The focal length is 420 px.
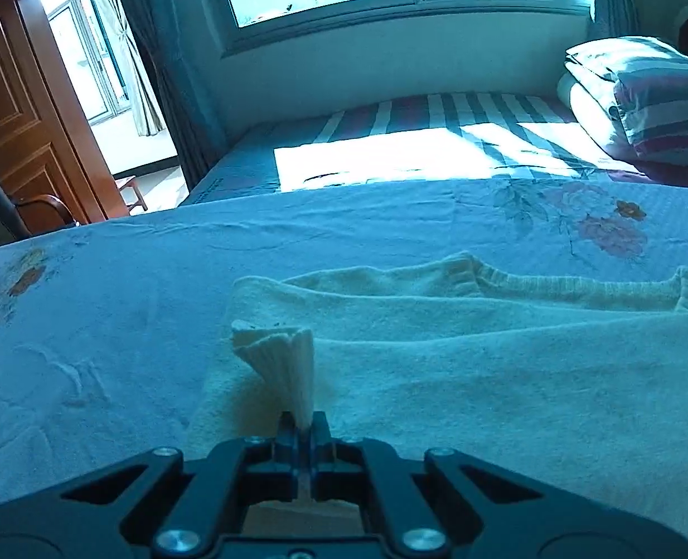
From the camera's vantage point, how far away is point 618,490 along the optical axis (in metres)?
0.12

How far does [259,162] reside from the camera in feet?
4.25

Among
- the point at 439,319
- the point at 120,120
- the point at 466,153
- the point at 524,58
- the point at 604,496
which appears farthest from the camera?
the point at 120,120

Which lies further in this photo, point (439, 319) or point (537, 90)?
point (537, 90)

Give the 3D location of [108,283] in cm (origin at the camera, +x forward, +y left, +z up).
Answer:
(35.0, 22.2, 0.1)

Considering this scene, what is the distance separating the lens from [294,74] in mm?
1617

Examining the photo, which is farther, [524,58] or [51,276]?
[524,58]

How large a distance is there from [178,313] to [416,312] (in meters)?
0.17

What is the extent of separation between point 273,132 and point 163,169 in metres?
2.05

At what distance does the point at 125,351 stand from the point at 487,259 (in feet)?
0.85

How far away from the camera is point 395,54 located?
1.52 metres

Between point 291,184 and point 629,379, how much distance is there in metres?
0.99

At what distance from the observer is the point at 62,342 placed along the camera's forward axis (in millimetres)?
289

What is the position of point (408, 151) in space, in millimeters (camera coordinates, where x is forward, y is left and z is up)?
(1133, -185, 365)

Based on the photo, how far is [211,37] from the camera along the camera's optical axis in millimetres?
1534

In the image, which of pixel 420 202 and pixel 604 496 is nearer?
pixel 604 496

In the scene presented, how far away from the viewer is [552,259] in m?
0.26

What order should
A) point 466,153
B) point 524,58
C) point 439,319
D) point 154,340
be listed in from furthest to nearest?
1. point 524,58
2. point 466,153
3. point 154,340
4. point 439,319

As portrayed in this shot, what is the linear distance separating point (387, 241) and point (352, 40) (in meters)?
1.53

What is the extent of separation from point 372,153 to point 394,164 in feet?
0.41

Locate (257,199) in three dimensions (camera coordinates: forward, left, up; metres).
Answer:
(0.420, 0.088, 0.084)

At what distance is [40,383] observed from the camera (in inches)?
9.85

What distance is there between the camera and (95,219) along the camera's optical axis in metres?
2.15
